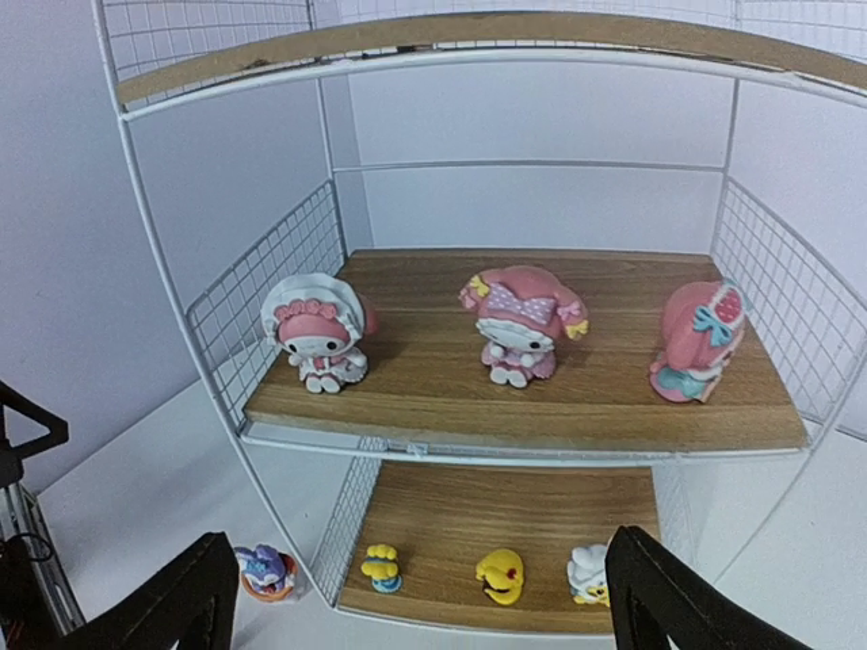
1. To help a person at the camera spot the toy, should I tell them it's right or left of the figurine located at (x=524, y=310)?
right
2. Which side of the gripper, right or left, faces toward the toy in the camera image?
right
